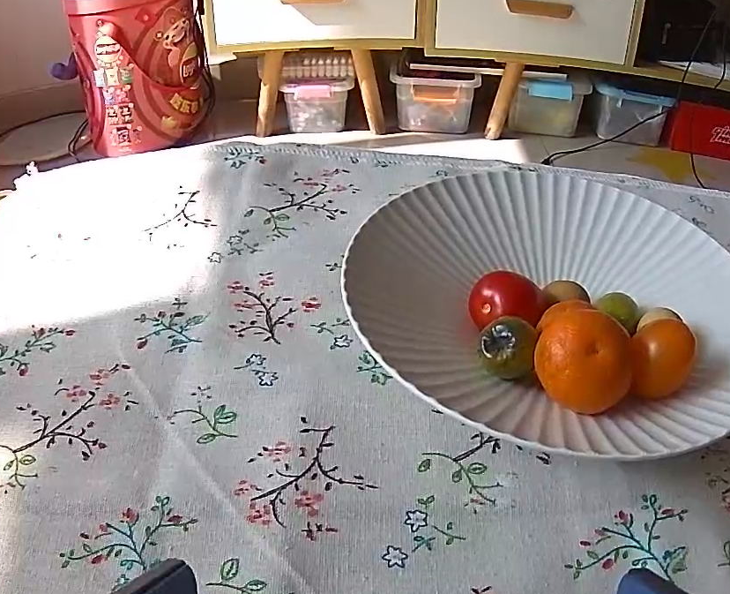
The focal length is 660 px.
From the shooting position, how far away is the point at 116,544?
23.2 centimetres

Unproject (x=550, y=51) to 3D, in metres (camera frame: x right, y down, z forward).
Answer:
(0.329, -0.464, 1.125)

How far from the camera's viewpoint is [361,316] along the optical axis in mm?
276

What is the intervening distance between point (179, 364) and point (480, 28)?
99.7 cm

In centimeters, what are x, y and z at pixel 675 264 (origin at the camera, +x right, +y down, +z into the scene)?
(16.8, -2.3, 33.2)

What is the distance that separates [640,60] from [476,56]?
1.050 ft

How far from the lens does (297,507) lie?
24.6cm

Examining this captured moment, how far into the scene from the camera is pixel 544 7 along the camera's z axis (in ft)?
3.499

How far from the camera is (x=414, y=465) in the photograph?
0.263 metres

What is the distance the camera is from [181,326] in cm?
33.1

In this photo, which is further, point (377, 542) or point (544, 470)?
point (544, 470)

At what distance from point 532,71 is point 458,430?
1093mm

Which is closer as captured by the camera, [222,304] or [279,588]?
[279,588]

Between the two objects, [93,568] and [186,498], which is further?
[186,498]

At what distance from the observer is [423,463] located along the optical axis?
0.264 meters

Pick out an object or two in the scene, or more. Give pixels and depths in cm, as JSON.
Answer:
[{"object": "red tomato", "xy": [503, 298], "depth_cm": 29.8}, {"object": "green-red tomato", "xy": [508, 347], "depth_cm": 26.6}, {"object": "white ribbed bowl", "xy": [428, 239], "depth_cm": 34.5}, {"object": "red barrel", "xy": [137, 63], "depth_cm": 114.2}, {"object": "floral tablecloth", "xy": [164, 433], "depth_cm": 27.8}]

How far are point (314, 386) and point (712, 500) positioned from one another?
0.605 feet

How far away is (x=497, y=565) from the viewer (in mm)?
227
